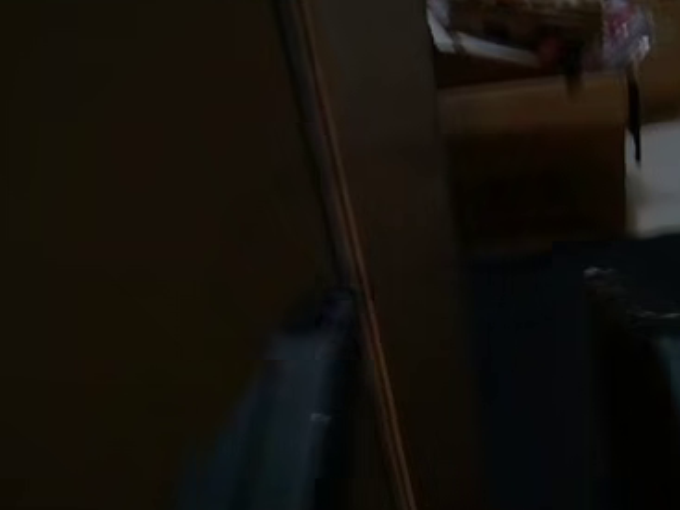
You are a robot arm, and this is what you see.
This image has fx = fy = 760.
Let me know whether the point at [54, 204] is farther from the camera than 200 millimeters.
yep
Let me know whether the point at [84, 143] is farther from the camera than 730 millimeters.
nope
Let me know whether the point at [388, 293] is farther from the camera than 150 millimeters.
yep
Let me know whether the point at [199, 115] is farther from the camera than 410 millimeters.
nope
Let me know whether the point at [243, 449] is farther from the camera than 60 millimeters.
yep
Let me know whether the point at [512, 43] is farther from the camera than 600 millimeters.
yep
